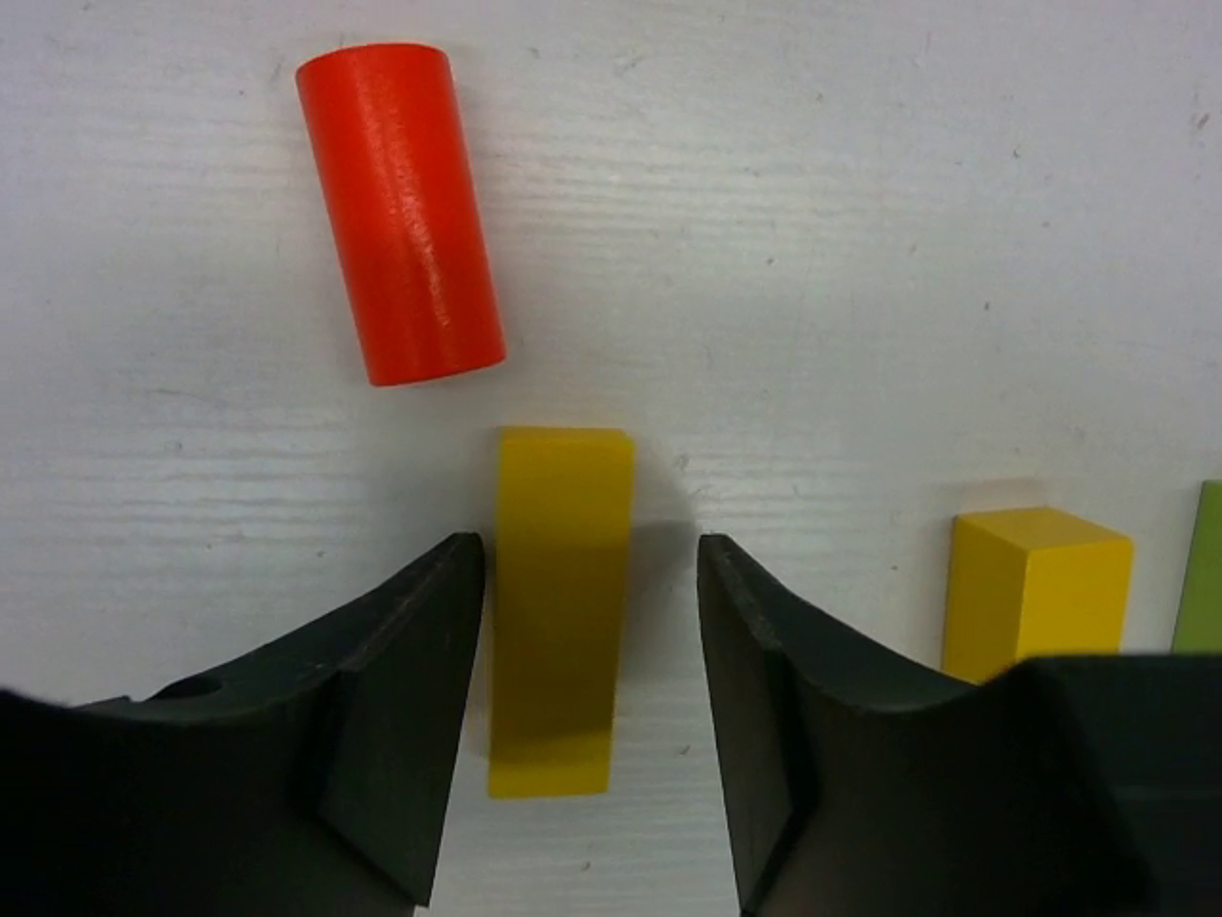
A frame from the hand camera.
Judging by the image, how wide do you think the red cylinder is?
Width-wise, the red cylinder comes in at 0.023 m.
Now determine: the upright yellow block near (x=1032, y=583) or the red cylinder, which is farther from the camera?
Of the upright yellow block near (x=1032, y=583) and the red cylinder, the more distant from the viewpoint is the upright yellow block.
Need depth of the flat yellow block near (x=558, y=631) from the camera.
The camera depth at the flat yellow block near (x=558, y=631) is 0.146 m.
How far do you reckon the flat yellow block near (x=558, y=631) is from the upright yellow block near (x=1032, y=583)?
The direct distance between the flat yellow block near (x=558, y=631) and the upright yellow block near (x=1032, y=583) works out to 0.095 m.
